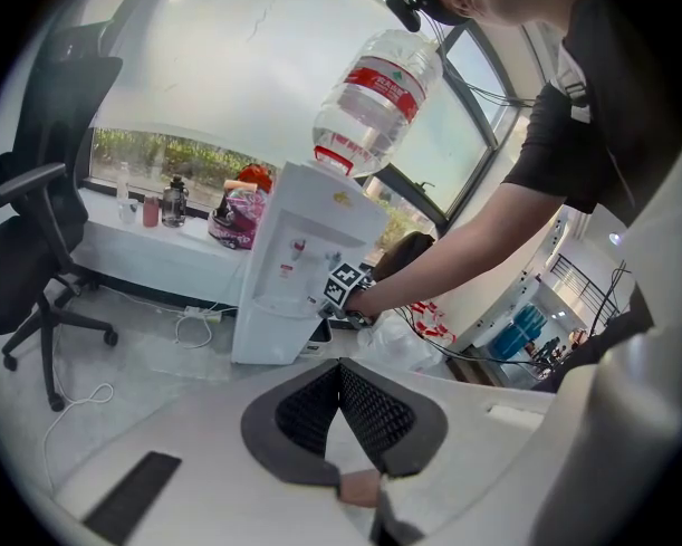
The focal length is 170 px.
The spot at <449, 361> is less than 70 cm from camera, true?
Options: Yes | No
No
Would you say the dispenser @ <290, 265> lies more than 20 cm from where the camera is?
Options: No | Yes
Yes
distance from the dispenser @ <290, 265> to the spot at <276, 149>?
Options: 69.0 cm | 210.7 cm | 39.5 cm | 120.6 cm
69.0 cm
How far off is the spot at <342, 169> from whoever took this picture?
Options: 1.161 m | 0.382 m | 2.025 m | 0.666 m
0.382 m
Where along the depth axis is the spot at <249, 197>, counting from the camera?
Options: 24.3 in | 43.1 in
24.3 in
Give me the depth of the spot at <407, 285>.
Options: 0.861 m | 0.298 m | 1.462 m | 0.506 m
0.298 m
